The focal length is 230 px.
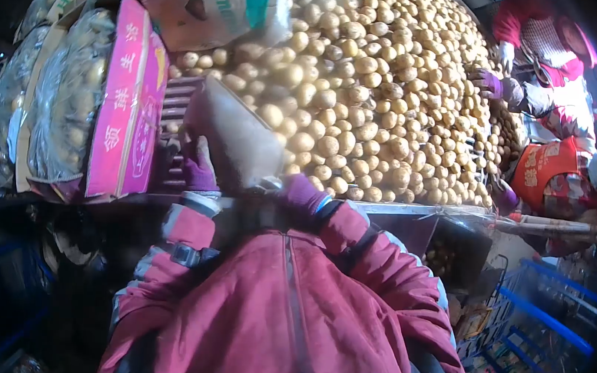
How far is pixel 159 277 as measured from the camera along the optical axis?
0.942 ft

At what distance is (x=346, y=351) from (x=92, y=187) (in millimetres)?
404

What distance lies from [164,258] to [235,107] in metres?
0.29

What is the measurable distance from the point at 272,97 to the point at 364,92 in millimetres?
220

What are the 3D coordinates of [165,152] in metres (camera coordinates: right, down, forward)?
(-0.331, -0.091, 0.498)

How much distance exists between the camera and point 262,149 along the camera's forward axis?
40.0cm

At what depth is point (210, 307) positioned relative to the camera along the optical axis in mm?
196

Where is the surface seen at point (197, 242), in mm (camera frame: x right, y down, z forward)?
(-172, 96, 356)

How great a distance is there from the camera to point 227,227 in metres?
1.18

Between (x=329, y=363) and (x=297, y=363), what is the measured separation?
0.03m

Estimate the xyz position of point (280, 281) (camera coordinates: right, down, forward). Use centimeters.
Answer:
(-1.9, 10.4, 23.5)

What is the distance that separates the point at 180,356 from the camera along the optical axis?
0.13 m

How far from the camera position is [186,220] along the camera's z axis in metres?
0.35

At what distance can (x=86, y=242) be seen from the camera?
955 mm

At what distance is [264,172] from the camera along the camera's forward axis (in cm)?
41.8

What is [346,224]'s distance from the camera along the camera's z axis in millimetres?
368
